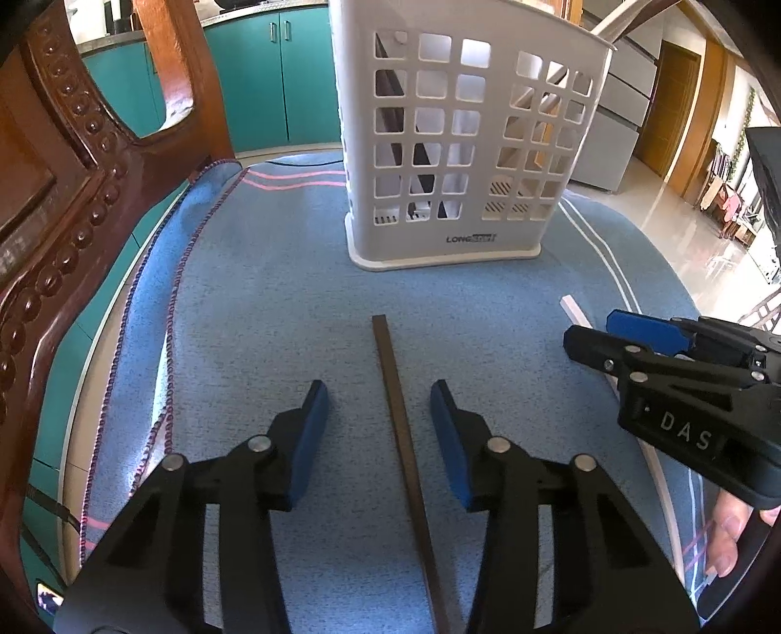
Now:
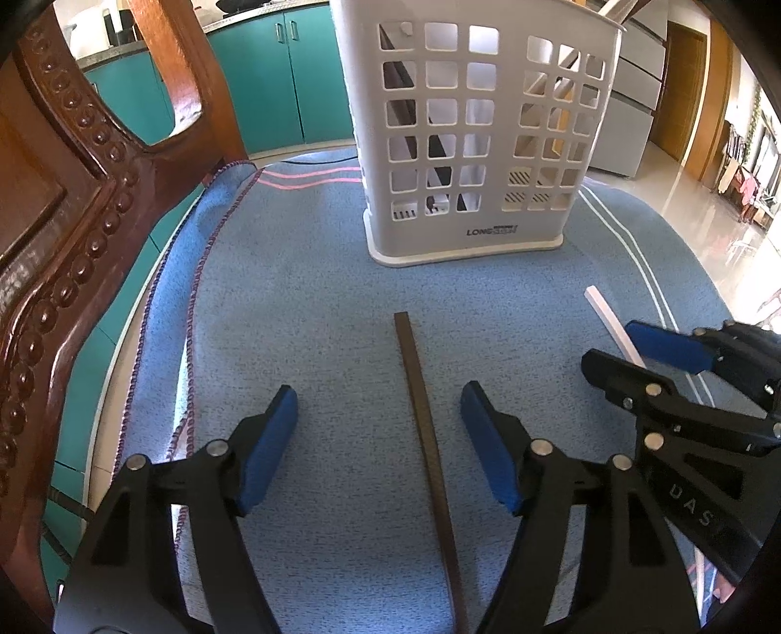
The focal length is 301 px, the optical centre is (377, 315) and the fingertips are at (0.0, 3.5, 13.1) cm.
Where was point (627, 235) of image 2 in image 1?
[604, 246]
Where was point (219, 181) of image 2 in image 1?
[205, 179]
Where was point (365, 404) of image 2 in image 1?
[341, 404]
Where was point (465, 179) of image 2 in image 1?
[447, 187]
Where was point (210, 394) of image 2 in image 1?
[189, 391]
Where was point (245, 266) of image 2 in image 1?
[226, 265]
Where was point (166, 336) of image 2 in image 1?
[145, 333]
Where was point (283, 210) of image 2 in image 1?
[266, 211]
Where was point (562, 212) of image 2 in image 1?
[541, 223]
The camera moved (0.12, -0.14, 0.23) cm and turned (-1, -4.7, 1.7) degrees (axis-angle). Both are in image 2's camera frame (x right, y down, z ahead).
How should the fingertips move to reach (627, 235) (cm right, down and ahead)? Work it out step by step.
Same point in image 1: (604, 246)
Lens distortion: too large to triangulate
Depth: about 16.6 cm
Right of the camera: about 19.4 cm
Down from the camera: about -6.2 cm
From the fingertips = (right, down, depth) - fingertips = (19.4, -6.2, 16.6) - (0.0, 3.5, 13.1) = (19.4, -9.7, 3.5) cm
Between the fingers? no
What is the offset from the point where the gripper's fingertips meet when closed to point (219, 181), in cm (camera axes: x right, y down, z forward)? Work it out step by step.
Same point in image 1: (205, 179)
Lens distortion: too large to triangulate
Depth: about 17.2 cm
Right of the camera: about -10.9 cm
Down from the camera: about -9.3 cm
From the fingertips = (right, down, depth) - fingertips = (-10.9, -9.3, 17.2) - (0.0, 3.5, 13.1) = (-10.9, -12.8, 4.1) cm
Between the fingers? no
